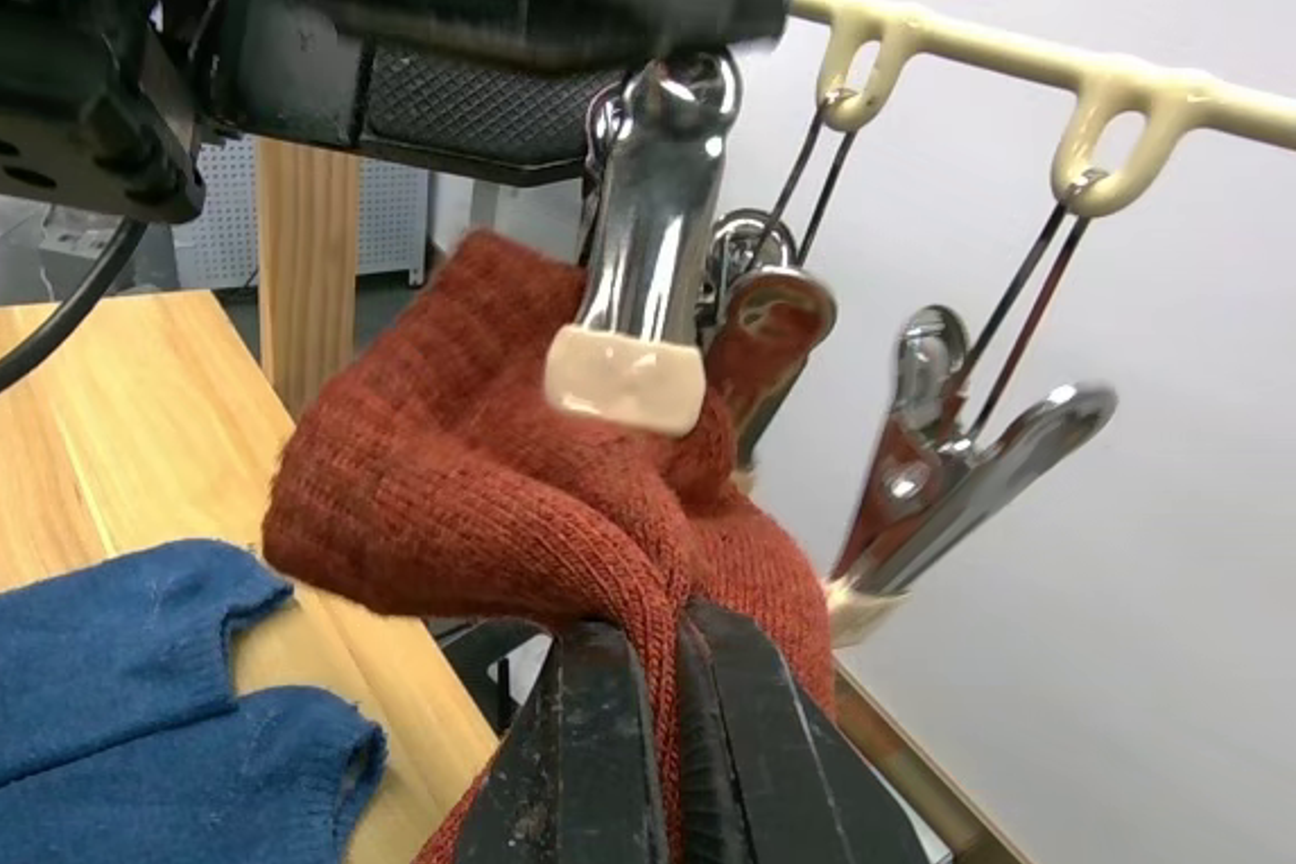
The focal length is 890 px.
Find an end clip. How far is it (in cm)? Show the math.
Location: (641, 211)
Opposite edges: (617, 424), (678, 58)
Size in pixels = √((678 − 617)² + (424 − 58)²) = 371 px
Actual size ≈ 4.4 cm
Distance from the camera = focal length × actual size ÷ size in pixels = 890 × 4.4 ÷ 371 = 10.6 cm
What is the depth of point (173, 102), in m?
0.114
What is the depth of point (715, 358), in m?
0.121
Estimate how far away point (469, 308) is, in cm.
11.7
